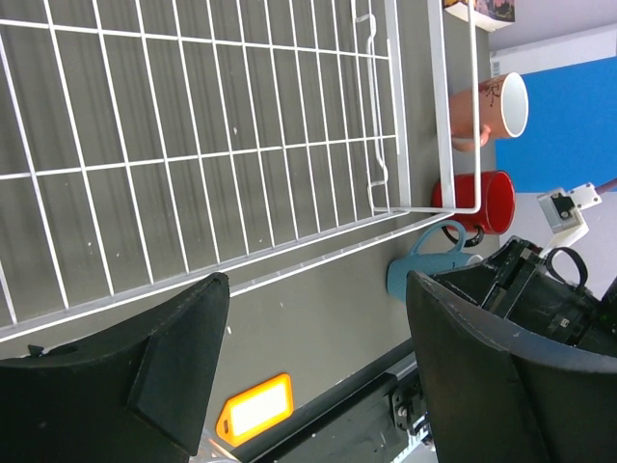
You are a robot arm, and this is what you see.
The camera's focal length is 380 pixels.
1. After going 400 mm forward, am I still short of the blue mug?
No
2. Which way should the end effector shift to line up with the blue mug, left or right?
Right
